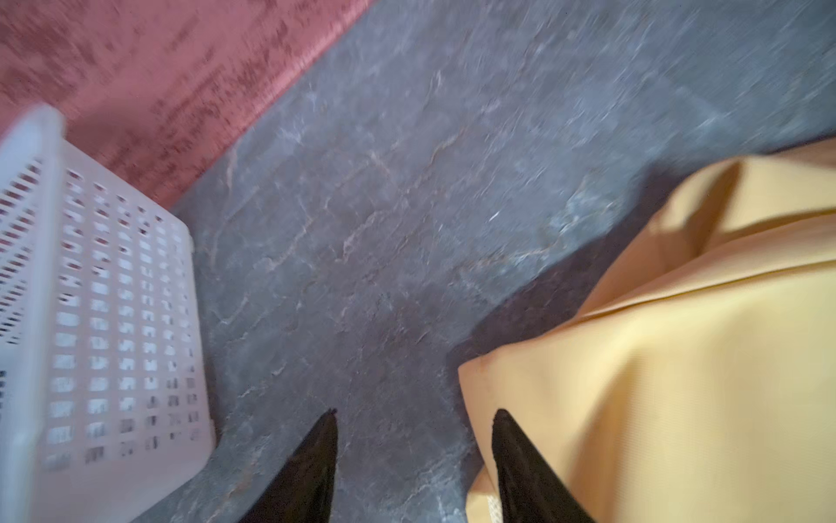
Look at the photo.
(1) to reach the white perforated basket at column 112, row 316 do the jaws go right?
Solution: no
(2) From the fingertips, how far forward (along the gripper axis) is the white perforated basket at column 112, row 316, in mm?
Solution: 74 mm
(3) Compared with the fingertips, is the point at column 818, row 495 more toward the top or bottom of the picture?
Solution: bottom
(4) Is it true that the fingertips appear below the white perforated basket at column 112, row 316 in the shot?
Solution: yes
